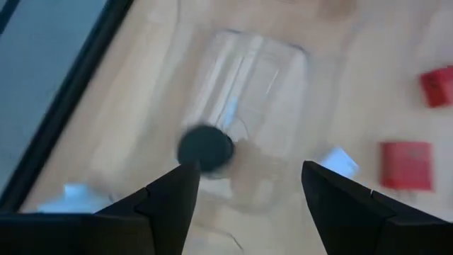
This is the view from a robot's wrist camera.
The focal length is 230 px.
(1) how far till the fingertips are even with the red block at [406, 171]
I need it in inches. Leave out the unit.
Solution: 5.1
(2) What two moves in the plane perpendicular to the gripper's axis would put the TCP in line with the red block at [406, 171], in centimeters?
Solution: right by 19.0 / down by 7.6
